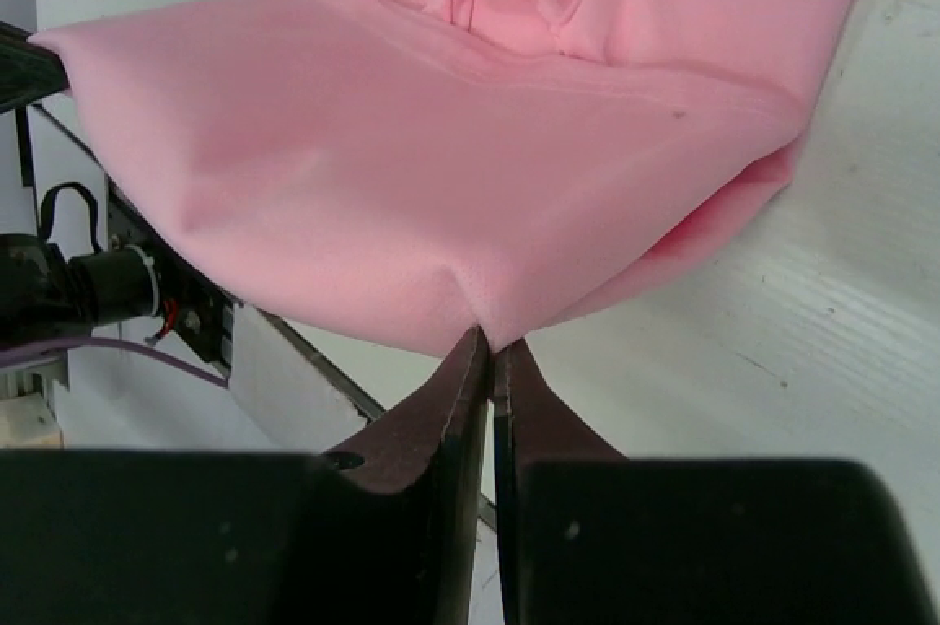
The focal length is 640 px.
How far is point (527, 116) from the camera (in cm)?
23.5
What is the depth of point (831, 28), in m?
0.207
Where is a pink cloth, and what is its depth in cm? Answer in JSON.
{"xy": [548, 90], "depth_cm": 25.0}
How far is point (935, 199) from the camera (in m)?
0.200
